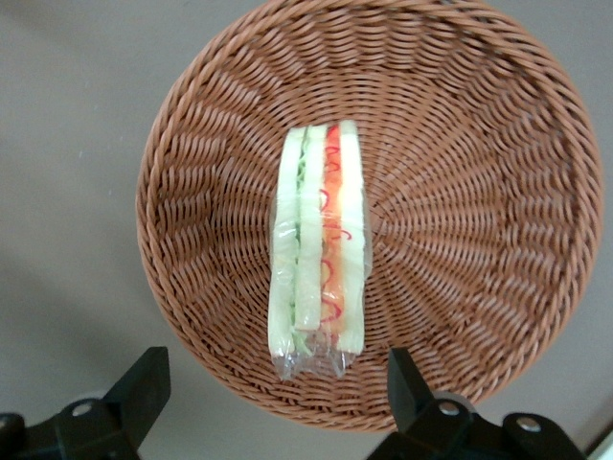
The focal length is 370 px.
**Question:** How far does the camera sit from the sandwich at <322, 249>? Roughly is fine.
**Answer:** ~8 in

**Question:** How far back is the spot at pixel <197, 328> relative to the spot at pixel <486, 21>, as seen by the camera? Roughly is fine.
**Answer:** ~2 in

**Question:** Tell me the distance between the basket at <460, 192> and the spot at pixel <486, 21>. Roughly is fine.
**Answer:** ~4 in

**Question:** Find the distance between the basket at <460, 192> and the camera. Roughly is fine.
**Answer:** ~10 in

